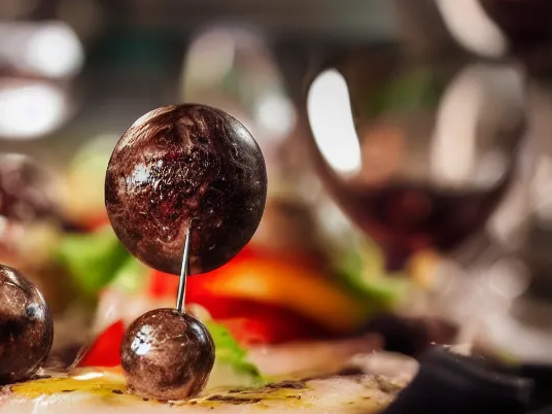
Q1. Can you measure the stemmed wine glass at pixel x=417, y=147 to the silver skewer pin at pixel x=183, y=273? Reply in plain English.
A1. The actual distance between the stemmed wine glass at pixel x=417, y=147 and the silver skewer pin at pixel x=183, y=273 is close to 23.6 centimeters.

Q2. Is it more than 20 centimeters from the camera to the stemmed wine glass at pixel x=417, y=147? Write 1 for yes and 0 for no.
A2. 1

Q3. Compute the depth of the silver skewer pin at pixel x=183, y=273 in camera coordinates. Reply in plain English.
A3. From the viewpoint of this photo, the silver skewer pin at pixel x=183, y=273 is 25.0 centimeters away.

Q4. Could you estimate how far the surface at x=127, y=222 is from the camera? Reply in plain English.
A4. Relative to the camera, the surface at x=127, y=222 sits at a depth of 24.7 centimeters.

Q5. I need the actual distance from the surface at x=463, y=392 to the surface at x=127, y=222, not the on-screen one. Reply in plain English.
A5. The actual distance between the surface at x=463, y=392 and the surface at x=127, y=222 is close to 7.5 centimeters.

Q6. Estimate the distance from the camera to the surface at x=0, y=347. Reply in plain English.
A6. The surface at x=0, y=347 sits 24.7 centimeters from the camera.

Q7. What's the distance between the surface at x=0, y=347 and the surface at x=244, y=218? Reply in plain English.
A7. The surface at x=244, y=218 lies at a distance from the surface at x=0, y=347 of about 5.5 centimeters.

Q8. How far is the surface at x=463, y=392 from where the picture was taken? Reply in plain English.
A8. The surface at x=463, y=392 appears at a camera distance of 24.7 centimeters.

